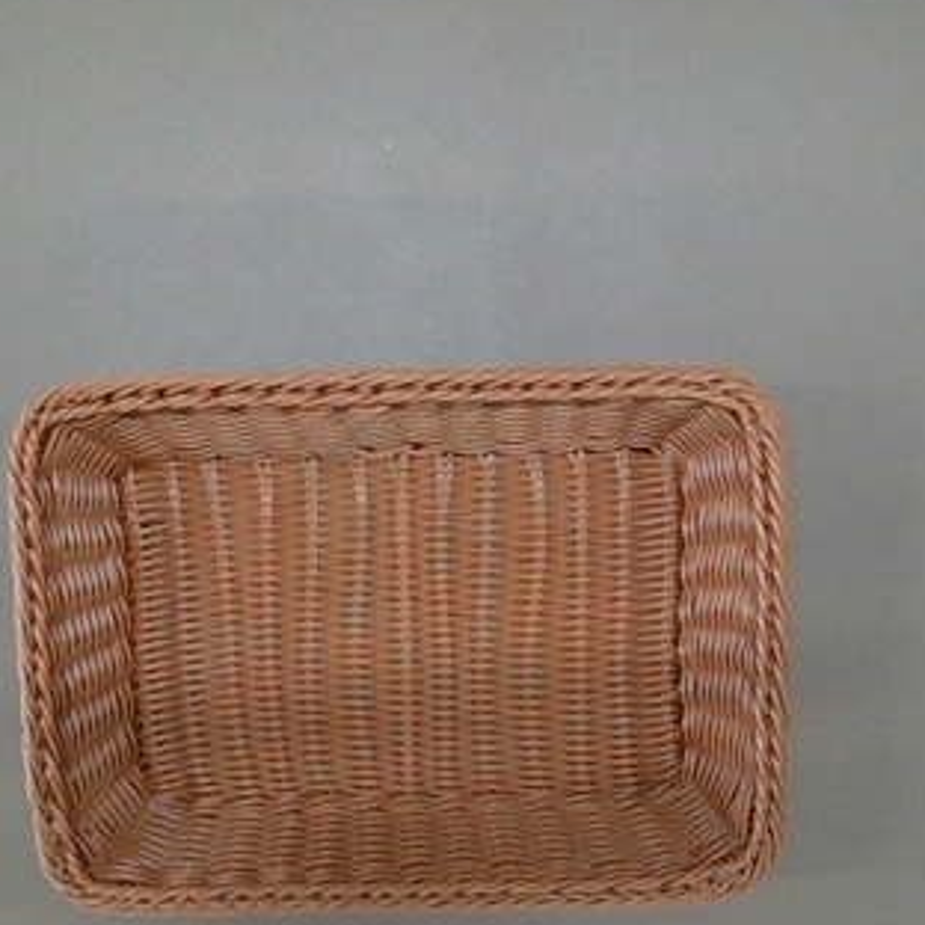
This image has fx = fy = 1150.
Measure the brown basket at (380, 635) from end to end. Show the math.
Real size ≈ 34.0 cm
Opposite edges: (20, 644), (782, 634)
Size in pixels = √((782 - 20)² + (644 - 634)²) = 762 px
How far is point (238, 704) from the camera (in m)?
0.57
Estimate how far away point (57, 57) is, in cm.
54.9
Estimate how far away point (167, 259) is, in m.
0.56
